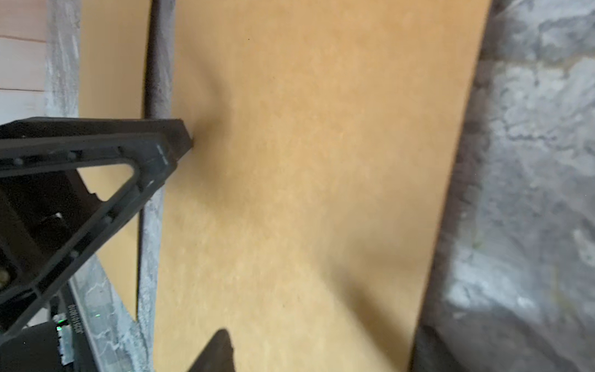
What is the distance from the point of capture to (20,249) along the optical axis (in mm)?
125

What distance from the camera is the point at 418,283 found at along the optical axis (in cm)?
9.9

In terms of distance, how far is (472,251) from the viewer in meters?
0.089

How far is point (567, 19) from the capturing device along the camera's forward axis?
0.067 meters

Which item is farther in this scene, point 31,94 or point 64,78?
point 31,94

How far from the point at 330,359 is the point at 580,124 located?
3.84 inches

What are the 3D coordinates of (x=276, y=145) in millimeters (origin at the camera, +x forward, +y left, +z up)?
(135, 7, 14)

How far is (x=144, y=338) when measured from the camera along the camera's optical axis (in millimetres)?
279

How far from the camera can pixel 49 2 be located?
1.614 ft

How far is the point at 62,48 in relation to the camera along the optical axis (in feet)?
1.461

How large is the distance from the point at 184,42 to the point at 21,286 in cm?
12.0

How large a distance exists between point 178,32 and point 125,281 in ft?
0.614

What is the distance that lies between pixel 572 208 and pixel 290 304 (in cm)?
9.6

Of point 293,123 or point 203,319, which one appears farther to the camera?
point 203,319

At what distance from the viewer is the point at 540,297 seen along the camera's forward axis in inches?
3.09

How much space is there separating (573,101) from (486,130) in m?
0.018

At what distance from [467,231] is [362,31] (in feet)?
0.189

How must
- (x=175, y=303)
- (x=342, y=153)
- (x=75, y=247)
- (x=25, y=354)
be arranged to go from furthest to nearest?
(x=25, y=354), (x=175, y=303), (x=75, y=247), (x=342, y=153)

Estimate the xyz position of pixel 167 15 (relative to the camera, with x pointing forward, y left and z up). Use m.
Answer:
(0.212, 0.074, 0.093)

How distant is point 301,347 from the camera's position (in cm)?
13.7

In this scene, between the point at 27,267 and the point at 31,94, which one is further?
the point at 31,94

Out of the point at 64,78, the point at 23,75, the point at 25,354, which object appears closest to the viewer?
the point at 25,354

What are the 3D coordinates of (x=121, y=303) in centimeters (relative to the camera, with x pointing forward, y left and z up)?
(31.8, 13.8, -8.4)
